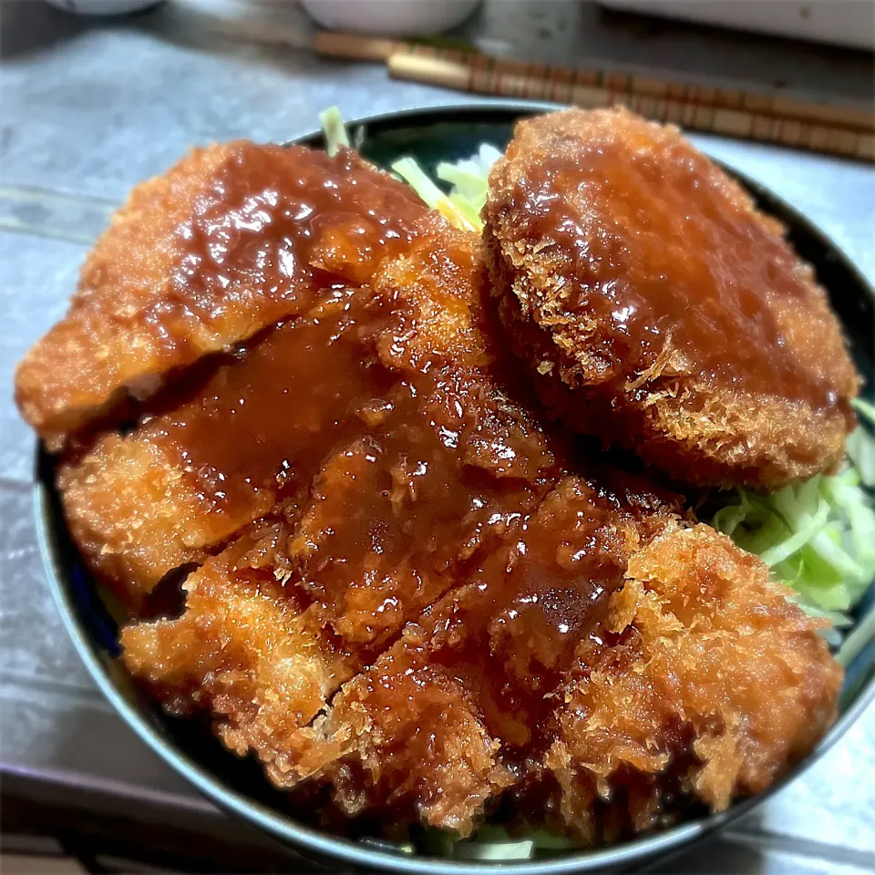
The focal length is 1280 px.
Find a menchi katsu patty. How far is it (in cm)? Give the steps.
Position in the image: (663, 303)
Edge pixels: (512, 142), (821, 470)
Size in the image = sqrt((821 - 512)^2 + (470 - 142)^2) = 451 px
Real size ≈ 8.9 cm
Distance from the camera = focal length * real size / size in the image = 1280 * 8.9 / 451 = 25.3 cm
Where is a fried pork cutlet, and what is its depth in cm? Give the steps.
Position in the image: (359, 504)
Edge pixels: (218, 727), (482, 267)
Size in the image = sqrt((482 - 218)^2 + (727 - 267)^2) = 530 px
Real size ≈ 10.3 cm
Distance from the camera = focal length * real size / size in the image = 1280 * 10.3 / 530 = 24.9 cm
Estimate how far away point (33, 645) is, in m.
0.31
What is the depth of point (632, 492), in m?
0.25
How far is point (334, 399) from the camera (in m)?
0.26
